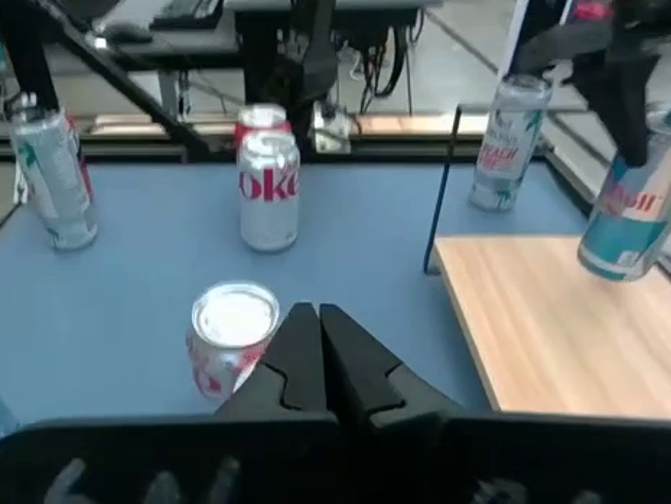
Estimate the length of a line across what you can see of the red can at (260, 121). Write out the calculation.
Physical span ≈ 5.8 cm
Edges: (235, 130), (284, 113)
Span in pixels = √((284 - 235)² + (130 - 113)²) = 52 px
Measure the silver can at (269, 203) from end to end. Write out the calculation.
Physical span ≈ 12.9 cm
Edges: (269, 130), (269, 250)
Span in pixels = 250 - 130 = 120 px
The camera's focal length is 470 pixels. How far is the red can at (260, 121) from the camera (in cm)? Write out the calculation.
Depth = focal length × physical span / span in pixels = 470 × 5.8 / 52 = 52.4 cm
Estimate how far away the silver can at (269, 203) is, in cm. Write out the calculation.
Depth = focal length × physical span / span in pixels = 470 × 12.9 / 120 = 50.5 cm
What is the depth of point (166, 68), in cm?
102.3
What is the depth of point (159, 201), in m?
0.63
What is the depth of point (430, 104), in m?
2.97
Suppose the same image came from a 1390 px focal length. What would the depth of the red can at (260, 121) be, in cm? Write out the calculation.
Depth = focal length × physical span / span in pixels = 1390 × 5.8 / 52 = 155.0 cm
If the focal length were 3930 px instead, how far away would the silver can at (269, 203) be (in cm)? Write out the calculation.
Depth = focal length × physical span / span in pixels = 3930 × 12.9 / 120 = 422.5 cm
